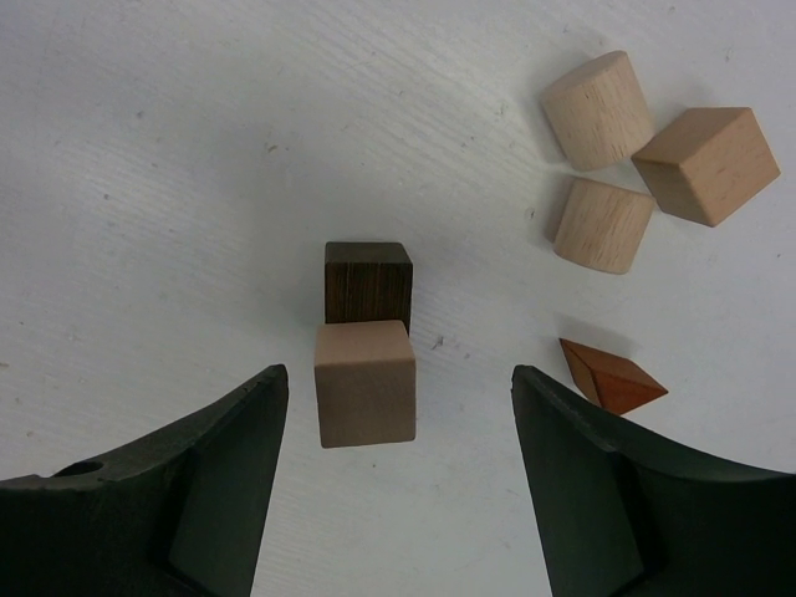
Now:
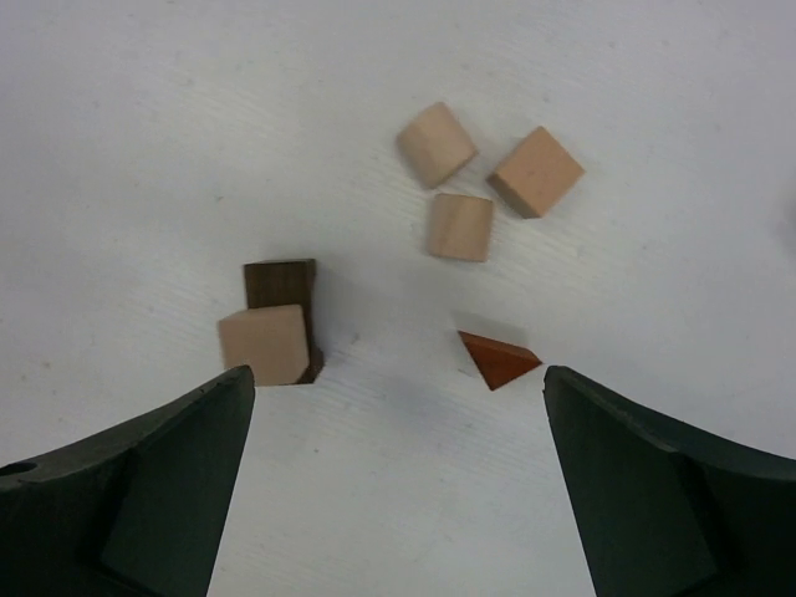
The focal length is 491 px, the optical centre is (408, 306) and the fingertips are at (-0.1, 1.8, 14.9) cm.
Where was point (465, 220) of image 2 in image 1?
[626, 226]
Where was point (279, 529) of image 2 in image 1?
[321, 543]
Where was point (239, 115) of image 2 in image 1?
[314, 21]
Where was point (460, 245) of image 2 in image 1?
[613, 256]
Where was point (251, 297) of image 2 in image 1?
[333, 305]
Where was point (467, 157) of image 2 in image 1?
[648, 140]
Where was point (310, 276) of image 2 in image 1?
[409, 282]
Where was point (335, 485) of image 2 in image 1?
[391, 499]
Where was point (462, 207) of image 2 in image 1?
[625, 209]
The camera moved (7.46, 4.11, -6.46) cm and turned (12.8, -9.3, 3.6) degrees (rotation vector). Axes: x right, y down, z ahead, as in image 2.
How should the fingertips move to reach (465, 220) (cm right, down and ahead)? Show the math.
Same point in image 1: (626, 226)
Lens distortion: small
Corrected for the turn = (626, 226) rotated by (-12.8, 9.3, -3.6) degrees = (723, 317)
Parallax in x = 723 - 465 = 258 px
Pixels from centre = 723 - 408 = 315 px
Depth = (focal length · move right - pixels from centre · move ahead) / parallax = (491 · 7.46 - 315 · (-6.46)) / 258 = (3662.86 - (-2034.9)) / 258 = 5697.76 / 258 = 22.1 cm
Right of the camera = (x - centre x) · depth / focal length = (465 - 408) · 22.1 / 491 = 2.6 cm
Down from the camera = (y - centre y) · depth / focal length = (220 - 306) · 22.1 / 491 = -3.9 cm
From the fingertips = (right, down, depth) - fingertips = (2.6, -3.9, 22.1) - (-0.1, 1.8, 14.9) = (2.7, -5.7, 7.2) cm
Would the fingertips close on that exact spot? no
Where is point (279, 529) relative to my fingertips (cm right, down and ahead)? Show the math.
Same point in image 1: (321, 543)
Lens distortion: small
Corrected for the turn = (321, 543) rotated by (-12.8, 9.3, -3.6) degrees = (416, 696)
Parallax in y = 696 - 529 = 167 px
Pixels from centre = 696 - 306 = 390 px
Depth = (focal length · move down - pixels from centre · move ahead) / parallax = (491 · 4.11 - 390 · (-6.46)) / 167 = (2018.01 - (-2519.4)) / 167 = 4537.41 / 167 = 27.2 cm
Right of the camera ≈ -7.2 cm
Down from the camera ≈ 12.5 cm
From the fingertips = (right, down, depth) - fingertips = (-7.2, 12.5, 27.2) - (-0.1, 1.8, 14.9) = (-7.1, 10.7, 12.3) cm
Would the fingertips close on that exact spot? no
